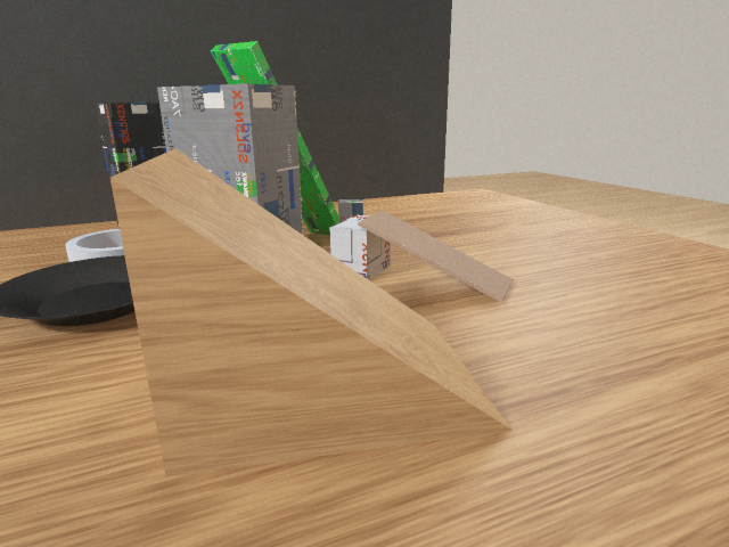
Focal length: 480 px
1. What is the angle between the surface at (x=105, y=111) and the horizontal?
Roughly 89°.
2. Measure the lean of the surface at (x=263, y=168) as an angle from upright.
Roughly 0°.
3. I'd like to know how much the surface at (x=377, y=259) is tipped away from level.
Roughly 90°.
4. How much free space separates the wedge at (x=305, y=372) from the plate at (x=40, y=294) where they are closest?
Roughly 6.6 cm.
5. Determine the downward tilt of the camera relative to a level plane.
Roughly 19°.
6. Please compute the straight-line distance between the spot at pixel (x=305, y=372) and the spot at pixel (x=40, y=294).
Roughly 31.9 cm.
